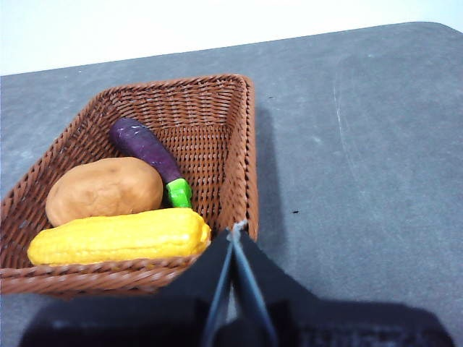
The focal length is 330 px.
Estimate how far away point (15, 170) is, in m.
0.40
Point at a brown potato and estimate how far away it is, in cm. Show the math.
Position in the image: (111, 186)
Edge pixels: (47, 198), (160, 179)
Span in the image = √((160 - 47)² + (198 - 179)²) = 115 px
Real span ≈ 8.6 cm
Depth = focal length · real span / span in the image = 330 · 8.6 / 115 = 24.7 cm
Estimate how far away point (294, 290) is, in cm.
8.3
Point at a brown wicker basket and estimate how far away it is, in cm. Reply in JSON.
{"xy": [201, 116], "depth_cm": 40.7}
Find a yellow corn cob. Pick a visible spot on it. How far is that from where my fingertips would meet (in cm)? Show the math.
Where the fingertips would meet: at (236, 235), depth ≈ 13.4 cm
Yellow corn cob: at (168, 231), depth ≈ 21.8 cm
Ahead = object depth - fingertip depth = 21.8 - 13.4 = 8.4 cm
Right of the fingertips ≈ -4.6 cm
Down from the fingertips ≈ 1.4 cm
Total distance = √(ahead² + right² + down²) = √(8.4² + (-4.6)² + 1.4²) = 9.7 cm
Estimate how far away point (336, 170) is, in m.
0.33
